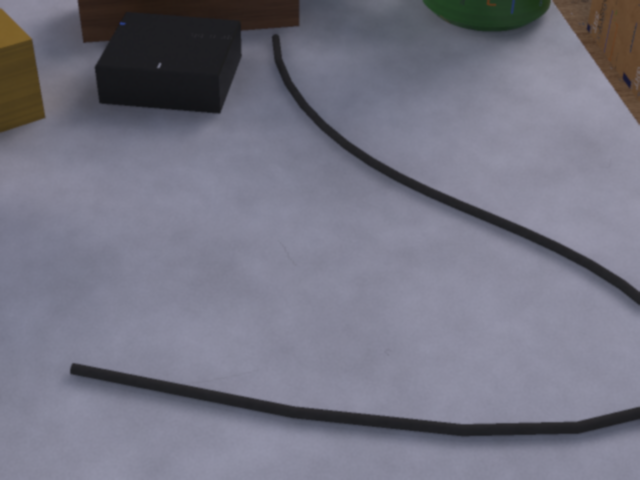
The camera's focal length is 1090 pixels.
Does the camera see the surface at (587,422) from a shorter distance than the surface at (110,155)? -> yes
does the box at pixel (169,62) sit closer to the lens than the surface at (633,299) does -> no
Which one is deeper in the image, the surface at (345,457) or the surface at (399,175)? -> It would be the surface at (399,175).
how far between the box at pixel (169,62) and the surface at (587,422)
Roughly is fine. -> About 266 millimetres.
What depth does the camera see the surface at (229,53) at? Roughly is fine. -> Somewhere near 534 millimetres.
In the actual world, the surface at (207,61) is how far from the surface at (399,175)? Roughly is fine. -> roughly 113 millimetres
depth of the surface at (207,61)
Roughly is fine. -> Close to 522 millimetres.
